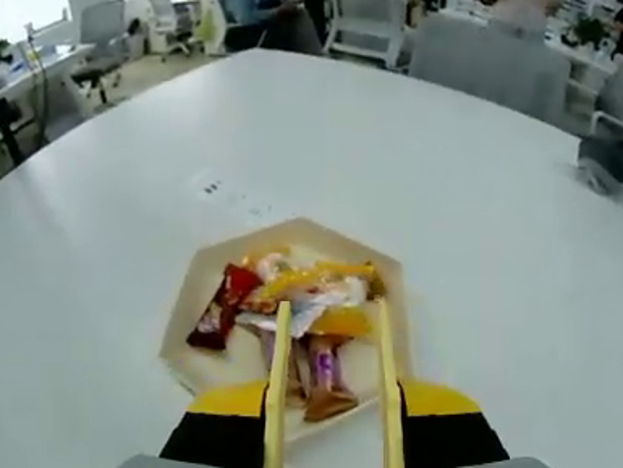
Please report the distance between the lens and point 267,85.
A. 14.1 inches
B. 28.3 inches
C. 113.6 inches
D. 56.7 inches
B
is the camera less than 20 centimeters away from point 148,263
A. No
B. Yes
A
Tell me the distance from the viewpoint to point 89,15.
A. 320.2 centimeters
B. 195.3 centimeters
B
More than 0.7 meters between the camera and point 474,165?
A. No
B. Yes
A
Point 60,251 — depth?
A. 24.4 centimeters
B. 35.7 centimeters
B
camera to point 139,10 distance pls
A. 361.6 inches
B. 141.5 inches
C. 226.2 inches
B
